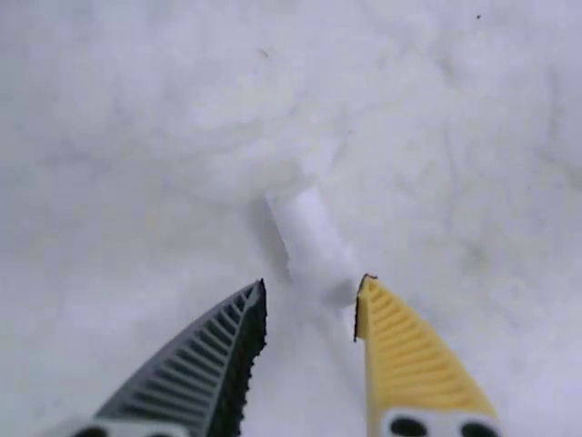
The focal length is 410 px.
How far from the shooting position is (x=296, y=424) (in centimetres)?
17.3

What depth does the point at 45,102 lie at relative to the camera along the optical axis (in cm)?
14.4

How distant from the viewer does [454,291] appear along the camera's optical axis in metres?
0.16

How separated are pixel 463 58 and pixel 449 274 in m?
0.08

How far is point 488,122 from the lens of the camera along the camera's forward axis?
14.6cm

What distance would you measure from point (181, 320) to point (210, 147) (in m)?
0.07

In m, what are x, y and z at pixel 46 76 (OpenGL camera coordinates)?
(-0.085, 0.049, -0.142)

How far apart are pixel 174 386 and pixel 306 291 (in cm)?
7.9

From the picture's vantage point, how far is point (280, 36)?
140 millimetres

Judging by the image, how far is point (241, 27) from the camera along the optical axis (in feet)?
0.46

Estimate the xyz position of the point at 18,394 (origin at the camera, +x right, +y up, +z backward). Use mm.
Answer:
(-111, -71, -166)

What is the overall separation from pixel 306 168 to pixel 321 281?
4.3cm

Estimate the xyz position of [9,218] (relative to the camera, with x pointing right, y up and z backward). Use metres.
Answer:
(-0.105, 0.000, -0.152)

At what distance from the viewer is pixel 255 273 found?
161mm

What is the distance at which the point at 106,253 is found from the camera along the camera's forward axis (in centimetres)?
15.6

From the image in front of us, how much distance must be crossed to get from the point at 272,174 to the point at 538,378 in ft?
0.46

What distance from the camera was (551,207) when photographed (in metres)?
0.15

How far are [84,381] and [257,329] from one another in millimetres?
92
